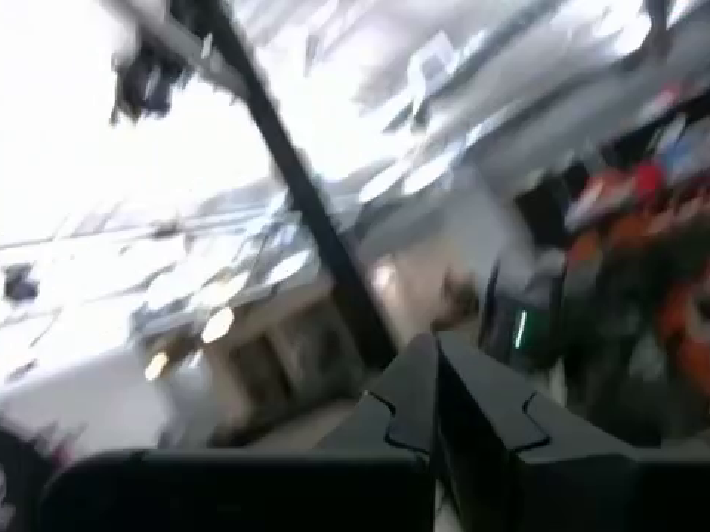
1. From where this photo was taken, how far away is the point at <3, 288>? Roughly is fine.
~12 ft
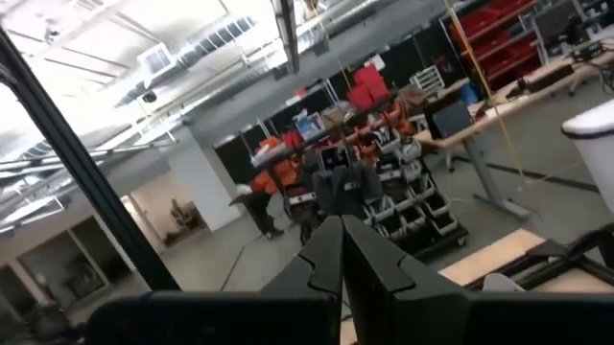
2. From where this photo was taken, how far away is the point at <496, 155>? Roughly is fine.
~11 ft
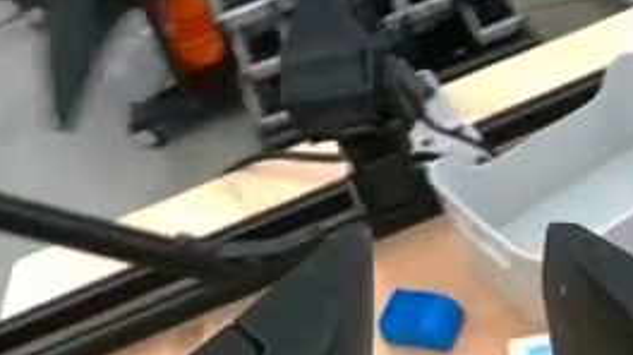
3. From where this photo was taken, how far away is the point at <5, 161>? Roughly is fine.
~10 ft
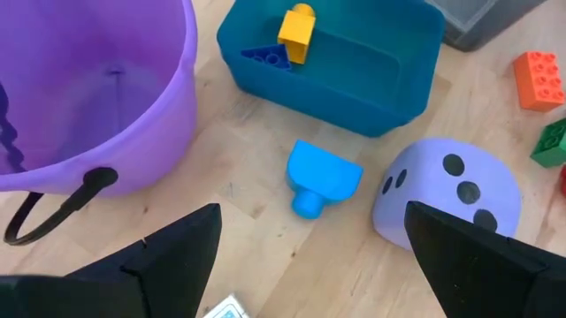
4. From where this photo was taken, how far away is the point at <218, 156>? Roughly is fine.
~1 ft
